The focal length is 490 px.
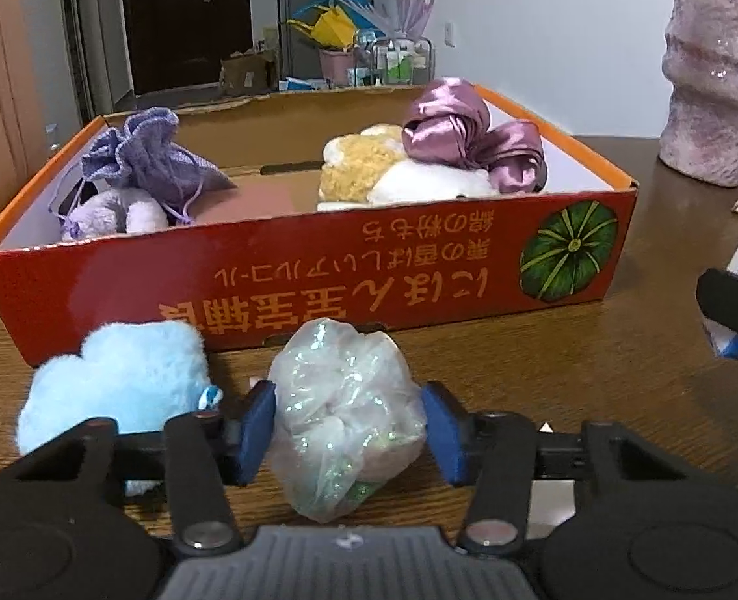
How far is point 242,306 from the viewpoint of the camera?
0.209m

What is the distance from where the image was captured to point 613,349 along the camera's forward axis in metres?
0.227

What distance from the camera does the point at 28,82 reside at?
1.077 feet

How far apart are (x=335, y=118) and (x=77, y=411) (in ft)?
1.027

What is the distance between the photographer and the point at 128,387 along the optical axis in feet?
0.509

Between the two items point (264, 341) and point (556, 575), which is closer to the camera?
point (556, 575)

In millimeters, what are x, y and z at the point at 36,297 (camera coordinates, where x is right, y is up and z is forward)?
(-150, -1, 184)

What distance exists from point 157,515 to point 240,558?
0.405ft

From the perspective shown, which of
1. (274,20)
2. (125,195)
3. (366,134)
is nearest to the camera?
(125,195)

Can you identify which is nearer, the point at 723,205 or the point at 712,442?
the point at 712,442

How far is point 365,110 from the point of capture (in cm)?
38.5

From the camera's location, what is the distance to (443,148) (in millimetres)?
275

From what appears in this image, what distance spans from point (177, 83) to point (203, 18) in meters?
0.679

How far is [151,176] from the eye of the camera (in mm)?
249

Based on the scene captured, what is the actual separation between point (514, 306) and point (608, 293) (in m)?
0.070

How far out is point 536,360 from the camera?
22.2cm

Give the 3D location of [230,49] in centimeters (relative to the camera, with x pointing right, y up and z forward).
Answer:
(-127.7, 231.6, 395.9)

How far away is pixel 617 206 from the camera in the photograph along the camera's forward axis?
0.713 feet

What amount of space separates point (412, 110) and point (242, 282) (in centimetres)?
16.1

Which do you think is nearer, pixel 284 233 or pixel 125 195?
pixel 284 233

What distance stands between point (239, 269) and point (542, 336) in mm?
150

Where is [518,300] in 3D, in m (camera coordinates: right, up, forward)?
(0.077, -0.001, 0.242)

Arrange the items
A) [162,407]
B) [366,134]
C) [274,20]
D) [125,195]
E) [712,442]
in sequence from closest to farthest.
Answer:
[162,407] → [712,442] → [125,195] → [366,134] → [274,20]
